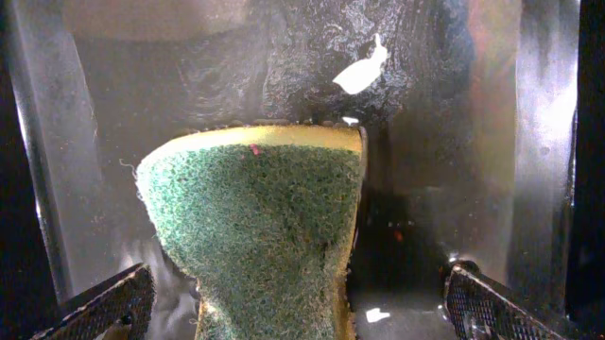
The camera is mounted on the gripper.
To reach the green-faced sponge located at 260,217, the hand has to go left.
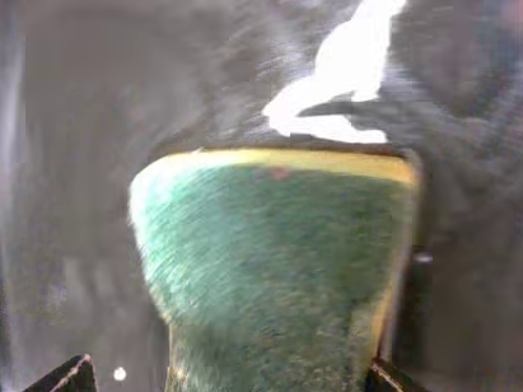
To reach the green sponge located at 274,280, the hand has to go right.
